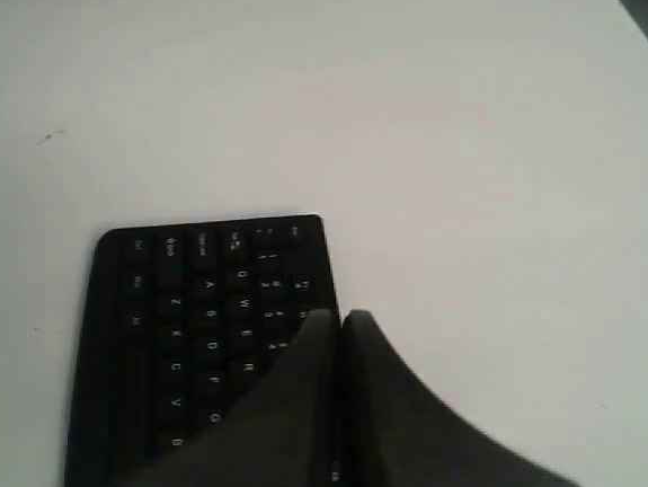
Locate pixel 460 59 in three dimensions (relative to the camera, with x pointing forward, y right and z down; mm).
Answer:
(486, 121, -163)

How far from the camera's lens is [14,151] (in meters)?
0.377

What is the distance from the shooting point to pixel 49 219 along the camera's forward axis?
0.353m

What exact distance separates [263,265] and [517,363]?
0.546 ft

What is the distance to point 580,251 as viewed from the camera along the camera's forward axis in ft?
1.287

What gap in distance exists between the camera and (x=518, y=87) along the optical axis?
476 mm

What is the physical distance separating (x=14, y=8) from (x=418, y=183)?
35.4cm

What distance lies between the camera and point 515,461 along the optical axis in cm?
6.1

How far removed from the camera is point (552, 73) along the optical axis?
0.491 m

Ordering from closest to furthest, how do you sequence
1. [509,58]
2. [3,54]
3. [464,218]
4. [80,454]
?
[80,454], [464,218], [3,54], [509,58]

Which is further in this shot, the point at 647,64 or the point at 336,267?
the point at 647,64

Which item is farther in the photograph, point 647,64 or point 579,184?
point 647,64

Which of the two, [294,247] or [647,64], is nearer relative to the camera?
[294,247]

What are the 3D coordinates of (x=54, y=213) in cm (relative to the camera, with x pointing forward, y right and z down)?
(35.5, -16.9, -1.9)

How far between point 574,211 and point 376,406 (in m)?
0.380

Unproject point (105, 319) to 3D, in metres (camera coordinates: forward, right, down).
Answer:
(0.308, -0.119, 0.041)

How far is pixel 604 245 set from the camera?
398mm

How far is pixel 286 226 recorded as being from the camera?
346 millimetres

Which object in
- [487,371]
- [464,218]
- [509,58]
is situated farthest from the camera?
[509,58]

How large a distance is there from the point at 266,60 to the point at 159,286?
22.7 cm

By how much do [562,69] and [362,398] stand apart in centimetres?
49.7

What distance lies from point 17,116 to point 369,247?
10.30 inches

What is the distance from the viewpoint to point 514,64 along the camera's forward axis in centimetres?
49.1
